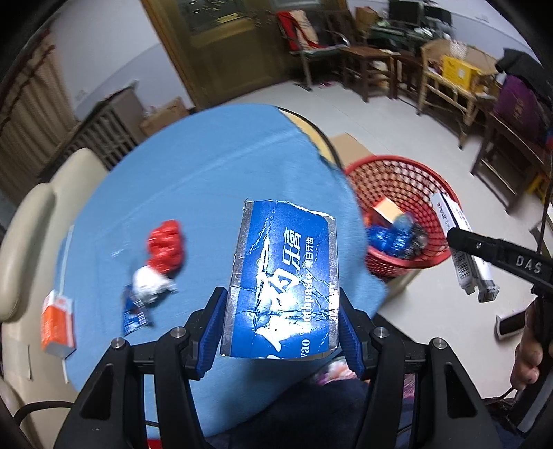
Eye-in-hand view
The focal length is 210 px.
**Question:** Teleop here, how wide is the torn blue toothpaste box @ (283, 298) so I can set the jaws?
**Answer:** About 5.4 cm

